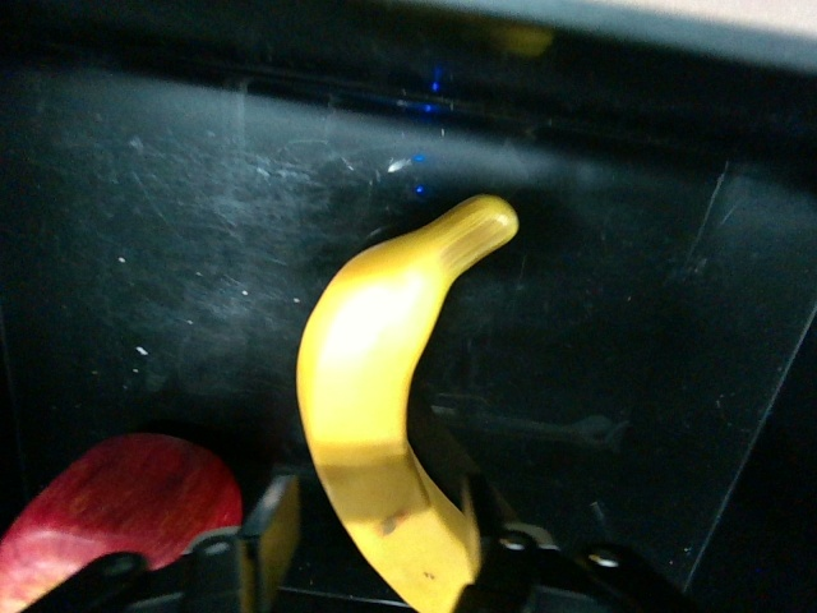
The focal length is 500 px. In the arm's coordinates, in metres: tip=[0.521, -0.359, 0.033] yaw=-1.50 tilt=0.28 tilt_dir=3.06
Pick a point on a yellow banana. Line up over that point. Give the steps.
Yellow banana: pixel (384, 370)
Where the gripper would land: (382, 495)
Offset right in the picture ≈ 0.002 m
Offset up in the picture ≈ 0.044 m
Picture right, in the arm's axes = (cos(yaw), sin(yaw)) = (cos(-1.50), sin(-1.50)) = (0.071, -0.997)
Picture up, in the arm's axes = (-sin(yaw), cos(yaw)) = (0.997, 0.071)
Move = offset right * picture right + offset up * picture up = 0.002 * (0.071, -0.997) + 0.044 * (0.997, 0.071) = (0.044, 0.001) m
New position = tip + move = (0.521, -0.359) + (0.044, 0.001) = (0.565, -0.358) m
Length of the move = sqrt(0.044^2 + 0.001^2) = 0.044 m
Lined up before moving (within 0.02 m)? 0.044 >= 0.02, so no
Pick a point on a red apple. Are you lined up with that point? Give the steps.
Red apple: pixel (121, 511)
Where the gripper would land: (382, 495)
Offset right in the picture ≈ -0.080 m
Offset up in the picture ≈ 0.007 m (measured in the arm's xy plane; from this camera angle, the point appears below the landing spot)
Picture right, in the arm's axes = (cos(yaw), sin(yaw)) = (cos(-1.50), sin(-1.50)) = (0.071, -0.997)
Picture up, in the arm's axes = (-sin(yaw), cos(yaw)) = (0.997, 0.071)
Move = offset right * picture right + offset up * picture up = -0.080 * (0.071, -0.997) + 0.007 * (0.997, 0.071) = (0.001, 0.080) m
New position = tip + move = (0.521, -0.359) + (0.001, 0.080) = (0.522, -0.279) m
Length of the move = sqrt(0.001^2 + 0.080^2) = 0.080 m
Lined up (within 0.02 m)? 0.080 >= 0.02, so no
